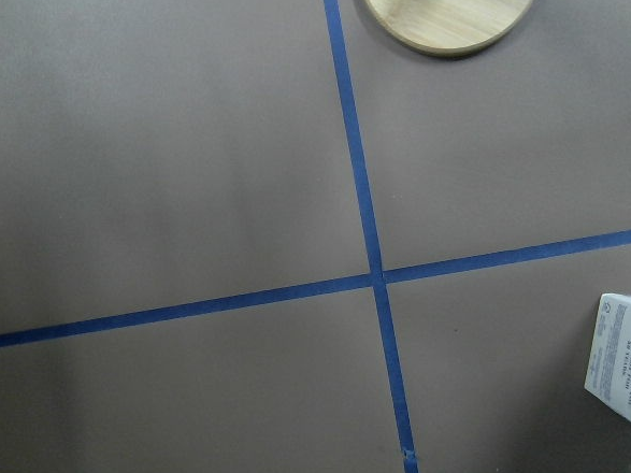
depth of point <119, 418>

approximately 37.9cm

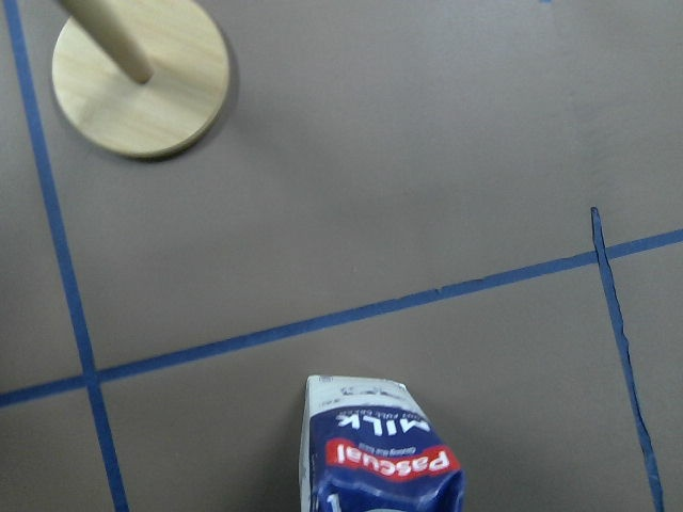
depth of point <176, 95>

approximately 36.1cm

